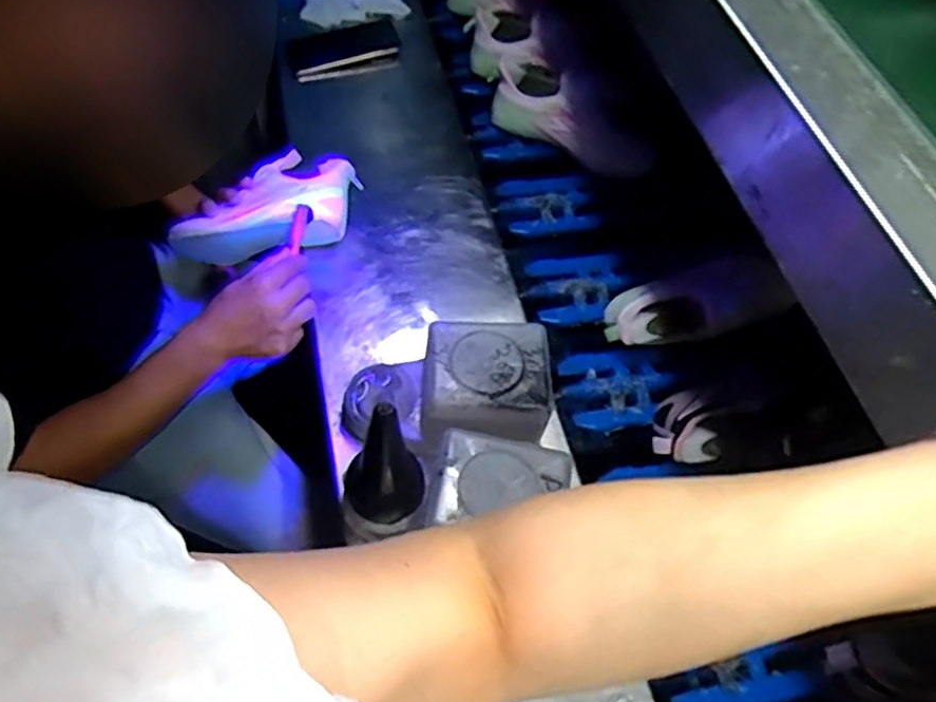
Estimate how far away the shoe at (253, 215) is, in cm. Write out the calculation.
Edges: (169, 229), (363, 187)
Physical size parallel to the image plane ≈ 23.7 cm
Size in pixels = √((363 − 169)² + (229 − 187)²) = 198 px
Focal length ≈ 690 px
Depth = focal length × physical size ÷ size in pixels = 690 × 23.7 ÷ 198 = 82.6 cm
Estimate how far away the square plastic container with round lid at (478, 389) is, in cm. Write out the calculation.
Edges: (421, 382), (551, 382)
Physical size parallel to the image plane ≈ 12.2 cm
Size in pixels = 551 − 421 = 130 px
Depth = focal length × physical size ÷ size in pixels = 690 × 12.2 ÷ 130 = 64.8 cm
